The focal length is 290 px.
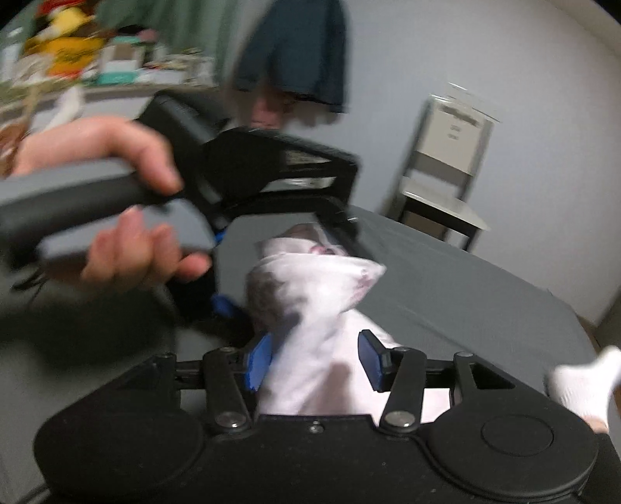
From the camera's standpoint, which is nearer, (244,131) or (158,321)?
(244,131)

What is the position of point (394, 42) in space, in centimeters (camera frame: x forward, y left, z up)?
(116.8, -42.4, 122.2)

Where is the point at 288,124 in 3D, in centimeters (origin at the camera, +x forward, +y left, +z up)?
(154.6, 15.8, 84.4)

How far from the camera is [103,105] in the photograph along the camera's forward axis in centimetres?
63.1

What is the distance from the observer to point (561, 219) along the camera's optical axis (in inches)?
51.22

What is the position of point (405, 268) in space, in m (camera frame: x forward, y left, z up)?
(0.409, -0.130, 0.000)

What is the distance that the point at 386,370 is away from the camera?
0.096m

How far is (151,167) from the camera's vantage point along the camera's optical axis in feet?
0.410

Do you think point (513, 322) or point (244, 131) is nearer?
point (244, 131)

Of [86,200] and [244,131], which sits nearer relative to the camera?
[86,200]

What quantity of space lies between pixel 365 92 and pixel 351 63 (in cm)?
19.1

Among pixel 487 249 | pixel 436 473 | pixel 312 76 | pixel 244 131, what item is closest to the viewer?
pixel 436 473

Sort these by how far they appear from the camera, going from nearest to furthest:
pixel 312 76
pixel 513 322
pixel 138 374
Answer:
1. pixel 138 374
2. pixel 513 322
3. pixel 312 76

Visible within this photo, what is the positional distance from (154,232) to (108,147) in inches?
2.28

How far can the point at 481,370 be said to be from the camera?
77mm

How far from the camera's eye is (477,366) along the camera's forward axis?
79 millimetres

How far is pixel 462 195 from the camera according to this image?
4.569 ft

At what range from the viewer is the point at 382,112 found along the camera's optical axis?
4.537 ft

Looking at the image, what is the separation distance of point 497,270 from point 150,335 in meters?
0.616

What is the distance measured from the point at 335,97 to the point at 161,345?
144.7 centimetres

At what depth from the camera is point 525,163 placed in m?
1.256

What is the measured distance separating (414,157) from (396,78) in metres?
0.469

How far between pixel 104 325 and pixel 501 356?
1.393 ft
